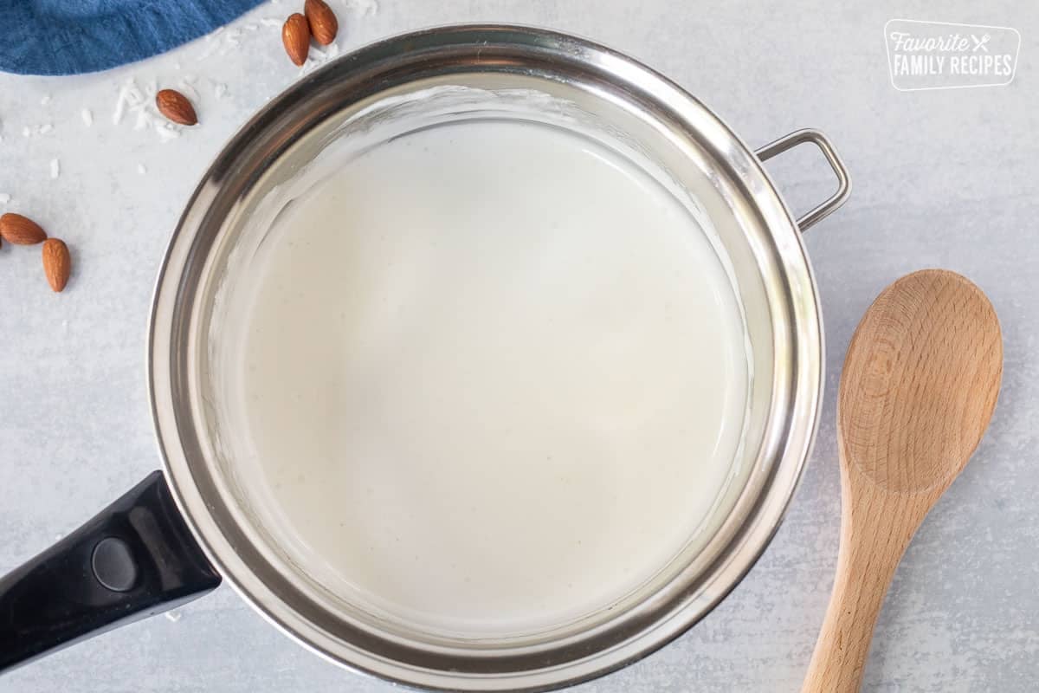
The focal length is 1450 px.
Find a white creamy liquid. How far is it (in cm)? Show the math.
Pixel: (488, 378)
Edges: (409, 619), (571, 137)
Span in pixels = sqrt((571 - 409)^2 + (619 - 137)^2) = 508 px
Real span ≈ 17.1 cm
Depth = focal length * real span / span in pixels = 1450 * 17.1 / 508 = 48.8 cm
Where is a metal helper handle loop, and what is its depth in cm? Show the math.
Pixel: (829, 158)
Edges: (790, 133), (835, 209)
Span in pixels = sqrt((835 - 790)^2 + (209 - 133)^2) = 88 px
Real span ≈ 2.8 cm
Depth = focal length * real span / span in pixels = 1450 * 2.8 / 88 = 46.1 cm
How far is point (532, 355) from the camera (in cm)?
48.4
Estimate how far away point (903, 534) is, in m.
0.511
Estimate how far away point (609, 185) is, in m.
0.496
